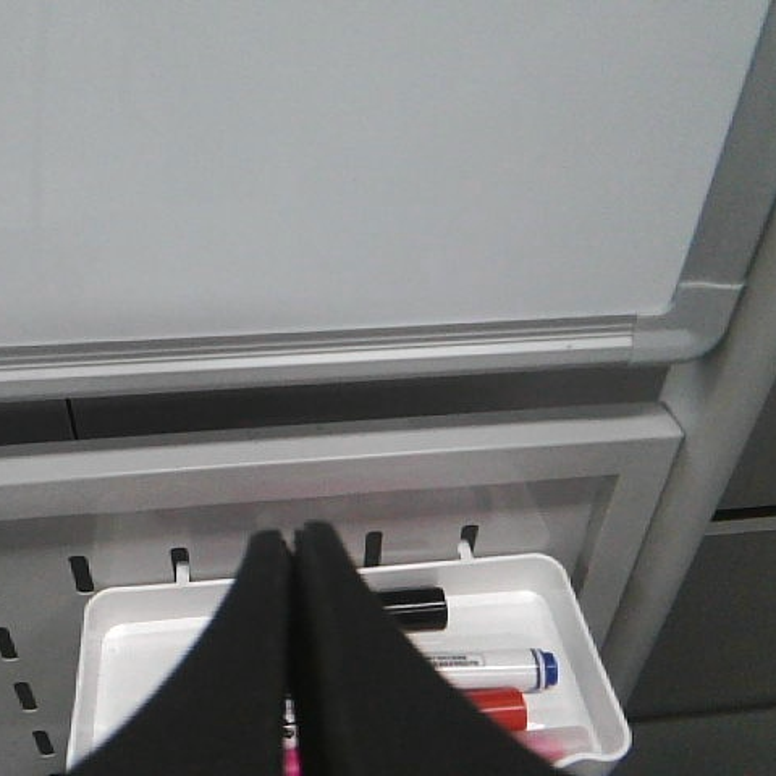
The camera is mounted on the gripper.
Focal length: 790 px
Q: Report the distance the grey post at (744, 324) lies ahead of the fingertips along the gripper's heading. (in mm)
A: About 168 millimetres.
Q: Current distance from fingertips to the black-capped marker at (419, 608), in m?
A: Estimated at 0.249 metres.
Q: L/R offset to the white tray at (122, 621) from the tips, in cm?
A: Roughly 7.7 centimetres left.
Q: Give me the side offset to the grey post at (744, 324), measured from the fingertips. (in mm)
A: That's 159 millimetres right.
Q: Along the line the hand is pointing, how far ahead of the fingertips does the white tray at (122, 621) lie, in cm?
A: That'd be 19.8 centimetres.
